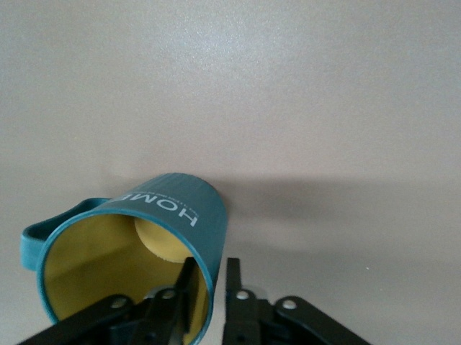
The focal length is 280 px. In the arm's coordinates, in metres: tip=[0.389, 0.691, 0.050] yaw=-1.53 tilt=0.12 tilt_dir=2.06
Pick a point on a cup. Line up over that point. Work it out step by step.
Cup: at (125, 244)
Going straight down, the gripper lands at: (213, 274)
Offset right in the image ≈ -0.073 m
Offset up in the image ≈ -0.001 m
Image right, in the arm's axes = (cos(yaw), sin(yaw)) = (cos(-1.53), sin(-1.53)) = (0.041, -0.999)
Image up, in the arm's axes = (-sin(yaw), cos(yaw)) = (0.999, 0.041)
Move = offset right * image right + offset up * image up = -0.073 * (0.041, -0.999) + (-0.001) * (0.999, 0.041) = (-0.004, 0.073) m
Target = tip + move = (0.389, 0.691) + (-0.004, 0.073) = (0.385, 0.764) m
Length of the move = sqrt((-0.004)^2 + 0.073^2) = 0.073 m
Lined up before moving (within 0.02 m)? 0.073 >= 0.02, so no
